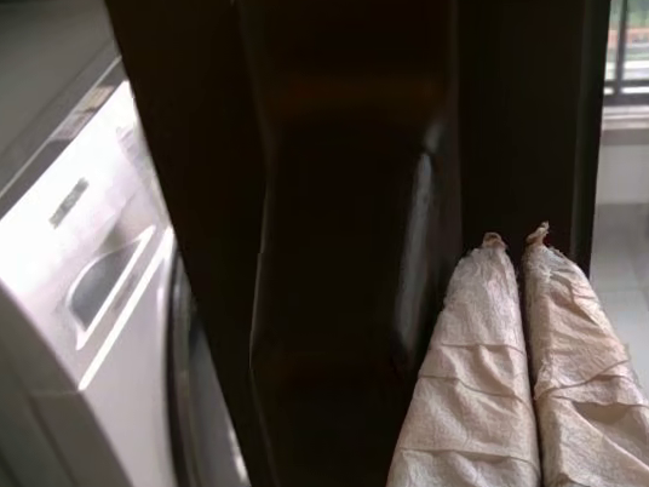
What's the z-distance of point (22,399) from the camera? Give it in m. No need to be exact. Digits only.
0.57
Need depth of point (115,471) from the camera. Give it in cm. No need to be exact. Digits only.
62
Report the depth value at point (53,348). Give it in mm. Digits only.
550
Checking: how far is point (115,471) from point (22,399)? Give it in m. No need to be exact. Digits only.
0.10
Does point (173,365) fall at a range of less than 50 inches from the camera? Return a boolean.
true
